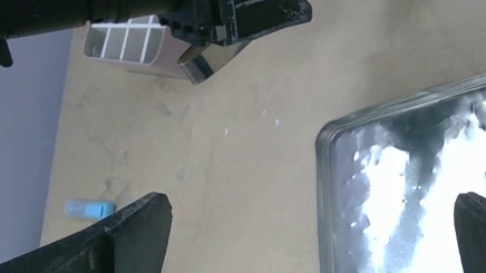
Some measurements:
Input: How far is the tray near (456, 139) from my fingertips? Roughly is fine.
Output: approx 22 centimeters
